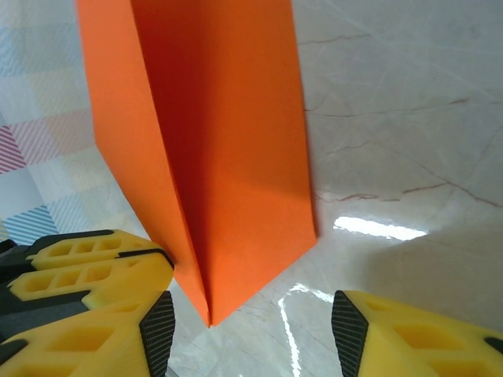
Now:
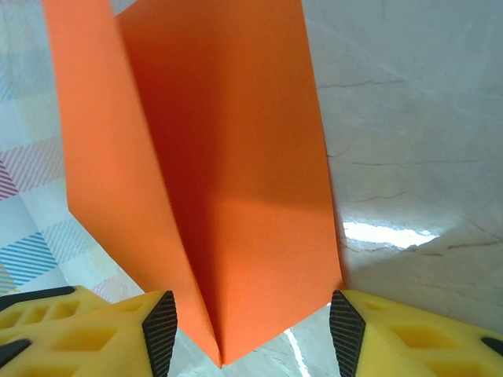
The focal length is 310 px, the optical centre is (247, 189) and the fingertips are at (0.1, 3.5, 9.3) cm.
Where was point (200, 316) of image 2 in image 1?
[194, 274]
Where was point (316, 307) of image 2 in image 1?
[293, 259]
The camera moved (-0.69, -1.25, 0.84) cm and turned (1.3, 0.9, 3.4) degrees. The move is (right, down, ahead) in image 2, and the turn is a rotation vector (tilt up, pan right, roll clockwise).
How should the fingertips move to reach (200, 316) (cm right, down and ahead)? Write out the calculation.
Same point in image 1: (194, 274)
Lens distortion: small
Without the rotation = (194, 274) rotated by (-1.3, -0.9, -3.4) degrees = (194, 285)
Disparity in y = 285 - 316 = -31 px
Pixels from centre = 285 - 189 = 96 px
Depth = (focal length * move down - pixels from centre * move ahead) / disparity = (310 * (-1.25) - 96 * 0.84) / (-31) = (-387.5 - 80.64) / (-31) = -468.14 / (-31) = 15.1 cm
Right of the camera = (x - centre x) * depth / focal length = (200 - 247) * 15.1 / 310 = -2.3 cm
Down from the camera = (y - centre y) * depth / focal length = (316 - 189) * 15.1 / 310 = 6.2 cm
From the fingertips = (right, down, depth) - fingertips = (-2.3, 6.2, 15.1) - (0.1, 3.5, 9.3) = (-2.4, 2.7, 5.8) cm
Is that point where the fingertips would close? no
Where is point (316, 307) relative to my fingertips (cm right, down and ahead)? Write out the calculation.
Same point in image 1: (293, 259)
Lens distortion: small
Without the rotation = (293, 259) rotated by (-1.3, -0.9, -3.4) degrees = (293, 264)
Disparity in y = 264 - 307 = -43 px
Pixels from centre = 264 - 189 = 75 px
Depth = (focal length * move down - pixels from centre * move ahead) / disparity = (310 * (-1.25) - 75 * 0.84) / (-43) = (-387.5 - 63) / (-43) = -450.5 / (-43) = 10.5 cm
Right of the camera = (x - centre x) * depth / focal length = (316 - 247) * 10.5 / 310 = 2.3 cm
Down from the camera = (y - centre y) * depth / focal length = (307 - 189) * 10.5 / 310 = 4.0 cm
From the fingertips = (right, down, depth) - fingertips = (2.3, 4.0, 10.5) - (0.1, 3.5, 9.3) = (2.2, 0.5, 1.2) cm
Is that point where the fingertips would close? maybe
